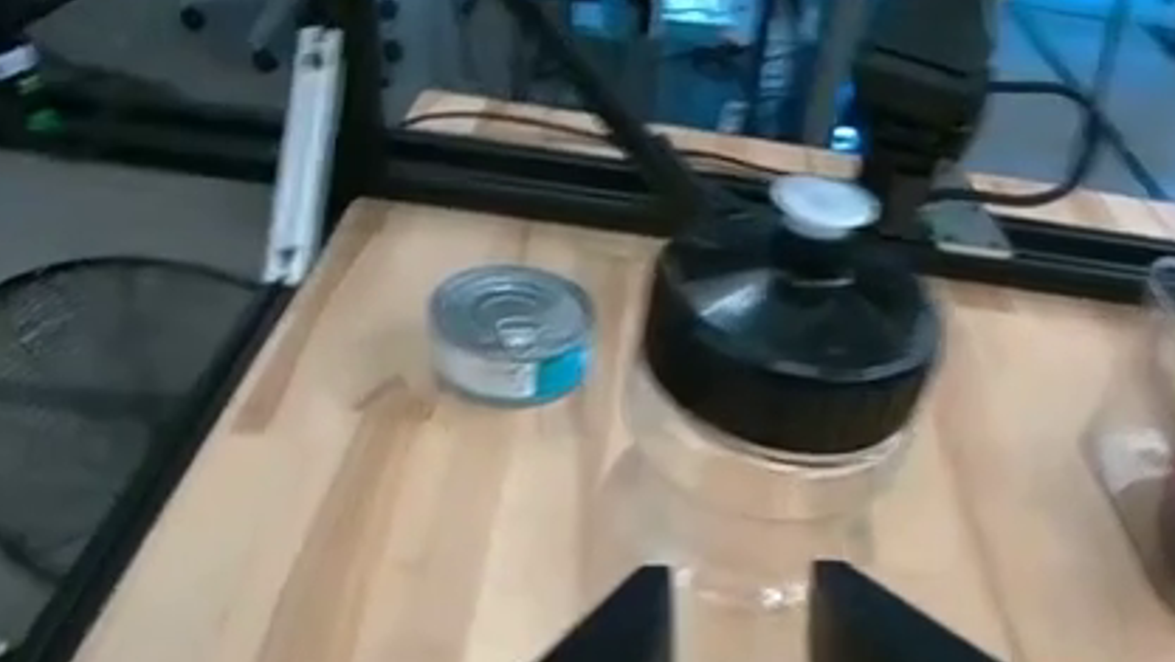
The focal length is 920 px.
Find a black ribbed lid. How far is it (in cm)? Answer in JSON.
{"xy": [793, 319], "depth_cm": 18.8}
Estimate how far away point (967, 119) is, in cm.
55.3
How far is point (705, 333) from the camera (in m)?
0.187
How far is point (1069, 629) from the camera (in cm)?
41.5
